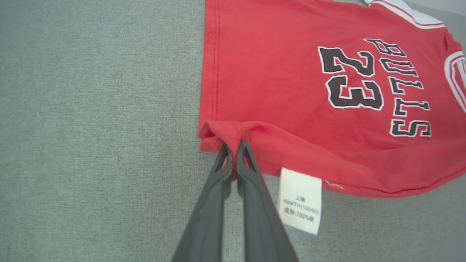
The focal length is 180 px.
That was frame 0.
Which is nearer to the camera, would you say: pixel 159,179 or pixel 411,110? Pixel 159,179
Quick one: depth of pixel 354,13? 25.9 centimeters
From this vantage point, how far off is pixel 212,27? 21.1 centimeters
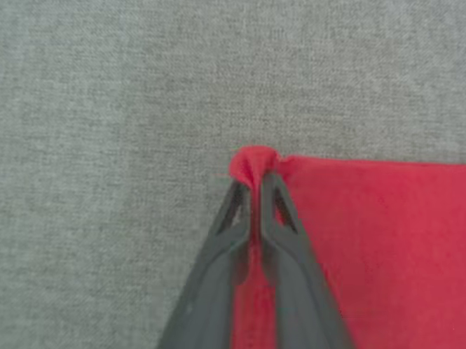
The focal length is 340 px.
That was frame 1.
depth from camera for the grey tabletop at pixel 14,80 10.9 centimeters
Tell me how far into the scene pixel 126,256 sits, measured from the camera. 10.2 centimeters
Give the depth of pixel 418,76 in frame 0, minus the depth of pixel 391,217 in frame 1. 13.7 centimeters
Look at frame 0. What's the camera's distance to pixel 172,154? 17.1 centimeters
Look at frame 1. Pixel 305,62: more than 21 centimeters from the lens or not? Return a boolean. False
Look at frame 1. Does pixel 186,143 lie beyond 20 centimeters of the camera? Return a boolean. False
